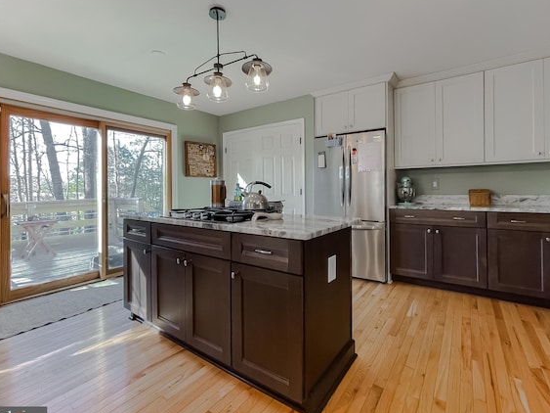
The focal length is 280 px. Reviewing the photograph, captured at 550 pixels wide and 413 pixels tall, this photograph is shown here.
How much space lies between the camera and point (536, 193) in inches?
111

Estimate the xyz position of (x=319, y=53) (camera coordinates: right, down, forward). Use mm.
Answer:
(444, -1496, 2685)

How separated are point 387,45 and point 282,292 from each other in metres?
2.46

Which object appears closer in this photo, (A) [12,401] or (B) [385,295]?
(A) [12,401]

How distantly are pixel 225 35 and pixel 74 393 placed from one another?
2.71m

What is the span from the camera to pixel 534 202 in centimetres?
283

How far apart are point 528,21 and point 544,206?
1.75 meters

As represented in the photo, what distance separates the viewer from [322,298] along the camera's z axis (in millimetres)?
1451

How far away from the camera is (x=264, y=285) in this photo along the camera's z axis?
55.9 inches

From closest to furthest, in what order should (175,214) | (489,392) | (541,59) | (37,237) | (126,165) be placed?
(489,392) < (175,214) < (541,59) < (37,237) < (126,165)

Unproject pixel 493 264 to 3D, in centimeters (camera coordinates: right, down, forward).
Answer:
(215, 57, 264)

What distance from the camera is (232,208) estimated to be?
6.85 ft

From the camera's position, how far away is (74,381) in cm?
167

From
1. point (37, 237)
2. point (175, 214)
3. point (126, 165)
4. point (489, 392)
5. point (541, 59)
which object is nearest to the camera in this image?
point (489, 392)

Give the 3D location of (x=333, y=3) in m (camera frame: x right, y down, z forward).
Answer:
(0.43, -1.46, 1.97)

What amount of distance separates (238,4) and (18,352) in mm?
2875

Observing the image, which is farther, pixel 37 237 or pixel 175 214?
pixel 37 237

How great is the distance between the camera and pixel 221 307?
1620 mm

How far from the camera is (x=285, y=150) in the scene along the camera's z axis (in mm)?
4157

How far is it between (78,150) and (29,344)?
218 centimetres

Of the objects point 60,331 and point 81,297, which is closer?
point 60,331

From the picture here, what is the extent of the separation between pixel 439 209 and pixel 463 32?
1.64m

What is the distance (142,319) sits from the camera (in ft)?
7.90
